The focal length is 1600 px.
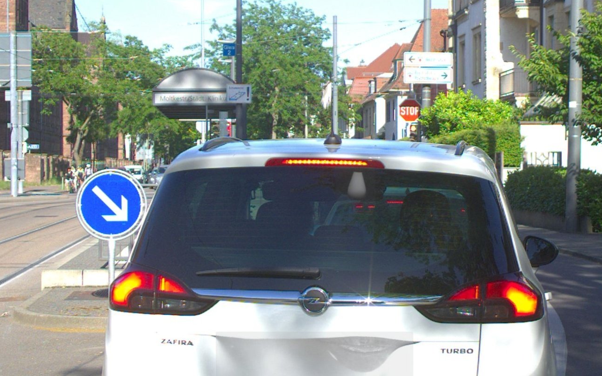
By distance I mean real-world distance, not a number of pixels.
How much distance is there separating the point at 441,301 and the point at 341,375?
19.1 inches

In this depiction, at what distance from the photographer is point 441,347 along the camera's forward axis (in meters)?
5.80

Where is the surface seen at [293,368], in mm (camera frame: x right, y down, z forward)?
(-26, 668, 5966)

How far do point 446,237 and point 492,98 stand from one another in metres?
54.2

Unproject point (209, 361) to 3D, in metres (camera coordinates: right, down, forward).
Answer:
(-0.33, 0.63, 5.86)

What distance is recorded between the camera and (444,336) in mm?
5749

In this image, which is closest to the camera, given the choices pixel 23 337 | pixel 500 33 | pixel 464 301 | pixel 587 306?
pixel 464 301

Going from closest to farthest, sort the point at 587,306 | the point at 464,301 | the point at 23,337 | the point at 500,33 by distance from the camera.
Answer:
the point at 464,301, the point at 23,337, the point at 587,306, the point at 500,33

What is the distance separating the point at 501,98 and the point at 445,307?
54234 millimetres

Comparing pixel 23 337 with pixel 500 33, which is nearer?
pixel 23 337

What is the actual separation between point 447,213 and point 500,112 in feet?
169

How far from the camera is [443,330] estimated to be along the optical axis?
5767 mm

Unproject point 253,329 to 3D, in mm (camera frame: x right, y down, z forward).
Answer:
(-172, 515, 5849)

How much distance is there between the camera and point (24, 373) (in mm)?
11634

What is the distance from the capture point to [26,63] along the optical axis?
229ft

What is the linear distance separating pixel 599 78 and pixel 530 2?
90.0ft

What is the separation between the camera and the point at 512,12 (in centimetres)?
6671

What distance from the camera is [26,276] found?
2217 cm

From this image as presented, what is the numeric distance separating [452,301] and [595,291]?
48.0 ft

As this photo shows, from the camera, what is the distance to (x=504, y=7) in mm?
66701

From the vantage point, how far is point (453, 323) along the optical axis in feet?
19.0

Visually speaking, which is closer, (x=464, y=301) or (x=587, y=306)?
(x=464, y=301)

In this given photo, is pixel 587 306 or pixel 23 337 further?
pixel 587 306
